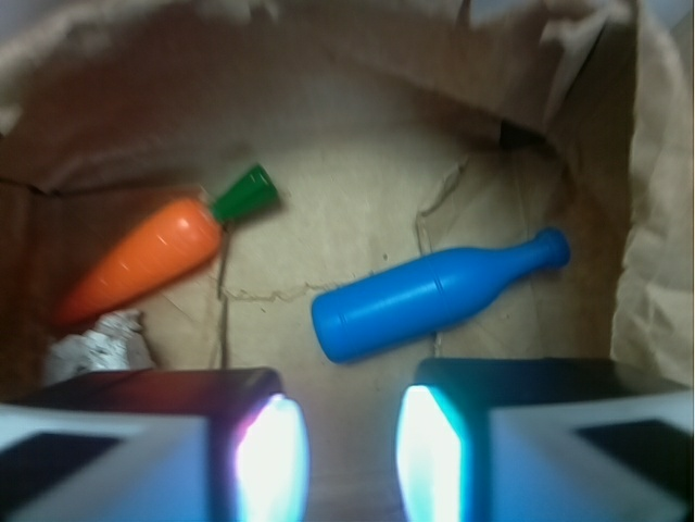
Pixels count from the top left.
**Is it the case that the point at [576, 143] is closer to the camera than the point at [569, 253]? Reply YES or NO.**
YES

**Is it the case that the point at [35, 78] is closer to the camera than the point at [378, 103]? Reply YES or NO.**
YES

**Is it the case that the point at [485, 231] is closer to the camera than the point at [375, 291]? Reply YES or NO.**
NO

